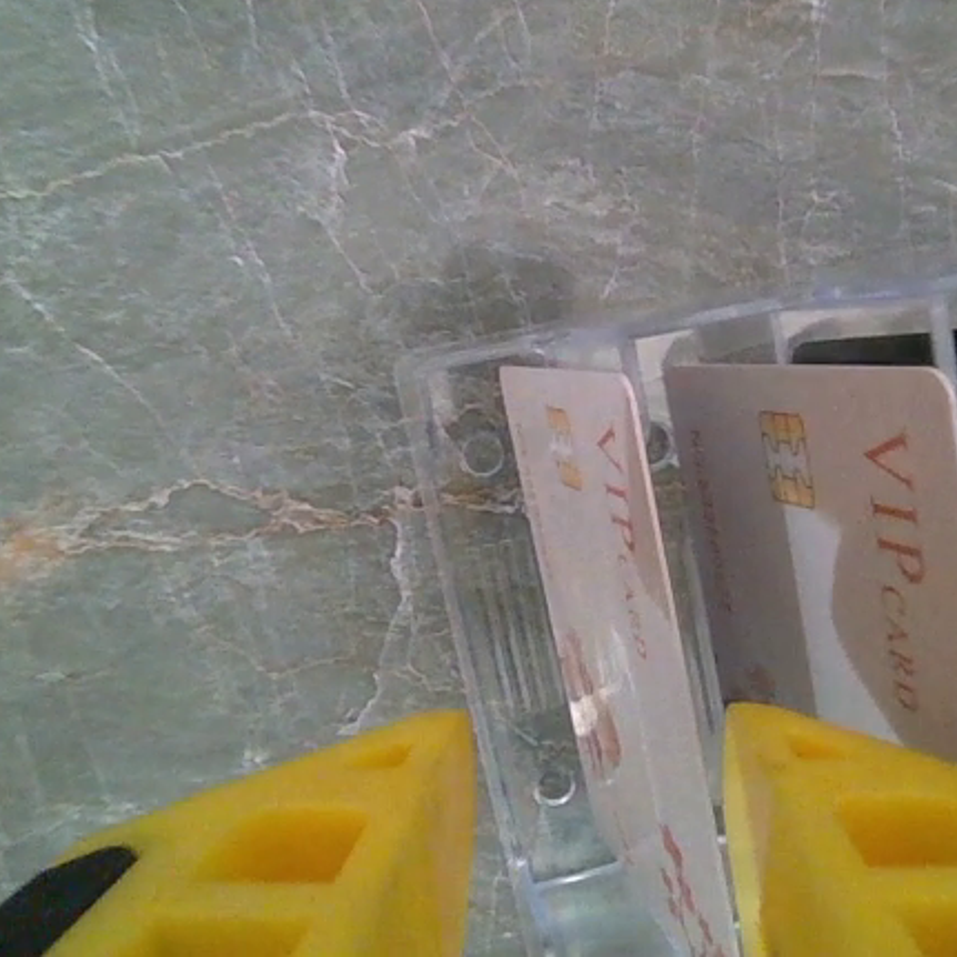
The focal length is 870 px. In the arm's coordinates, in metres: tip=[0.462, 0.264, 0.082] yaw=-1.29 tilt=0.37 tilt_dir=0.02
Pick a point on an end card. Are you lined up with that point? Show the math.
End card: pixel (589, 536)
Where the gripper would land: (575, 647)
Offset right in the image ≈ 0.001 m
Offset up in the image ≈ 0.017 m
Image right, in the arm's axes = (cos(yaw), sin(yaw)) = (cos(-1.29), sin(-1.29)) = (0.277, -0.961)
Image up, in the arm's axes = (-sin(yaw), cos(yaw)) = (0.961, 0.277)
Move = offset right × image right + offset up × image up = 0.001 × (0.277, -0.961) + 0.017 × (0.961, 0.277) = (0.017, 0.004) m
New position = tip + move = (0.462, 0.264) + (0.017, 0.004) = (0.479, 0.268) m
Distance to move = √(0.017² + 0.004²) = 0.017 m
Lined up (within 0.02 m)? 0.017 < 0.02, so yes
